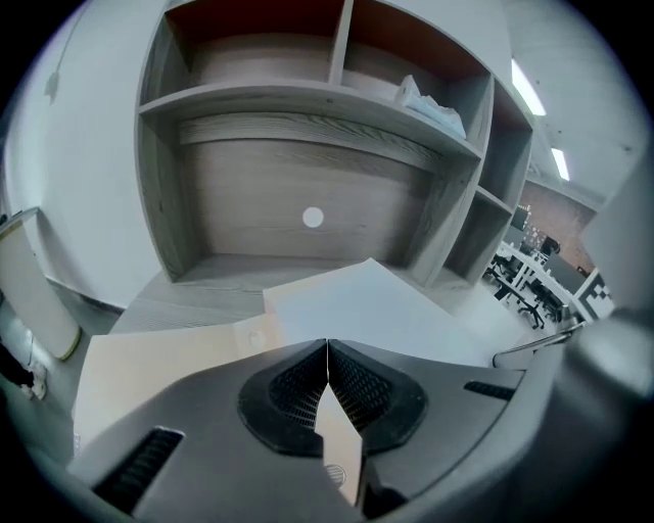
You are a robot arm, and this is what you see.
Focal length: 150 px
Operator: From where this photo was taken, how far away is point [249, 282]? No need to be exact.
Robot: 30cm.
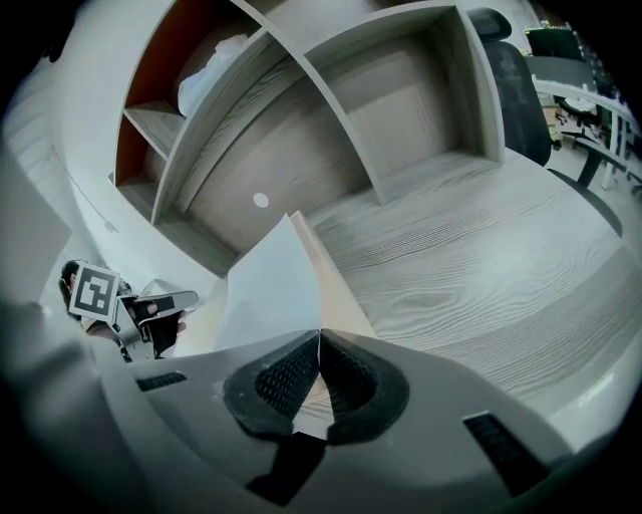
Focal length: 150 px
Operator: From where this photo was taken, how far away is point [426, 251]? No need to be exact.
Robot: 16cm.
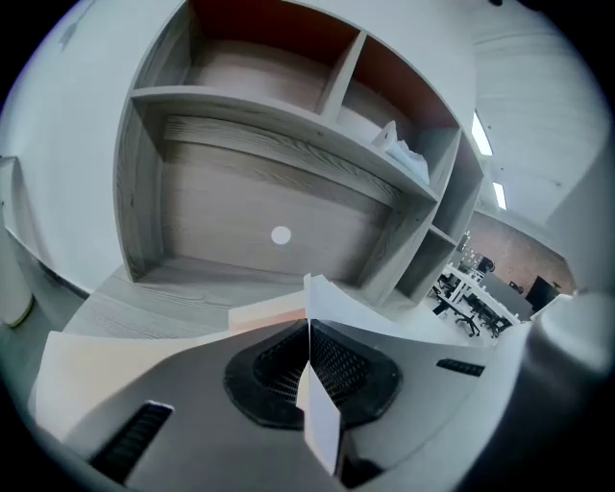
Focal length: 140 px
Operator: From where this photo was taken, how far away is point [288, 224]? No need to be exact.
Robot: 36cm.
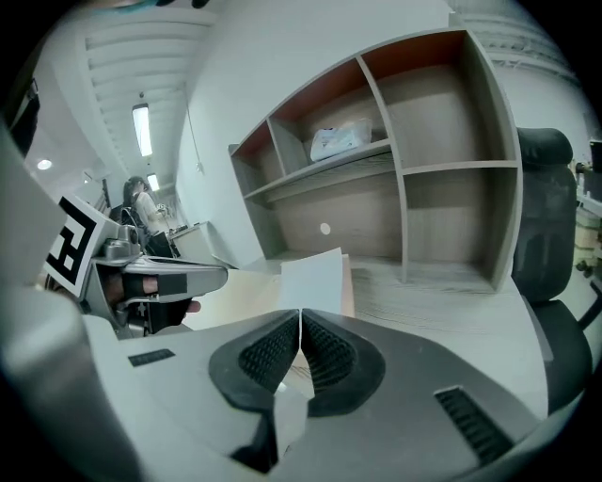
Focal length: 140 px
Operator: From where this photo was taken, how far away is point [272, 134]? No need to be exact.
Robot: 38cm.
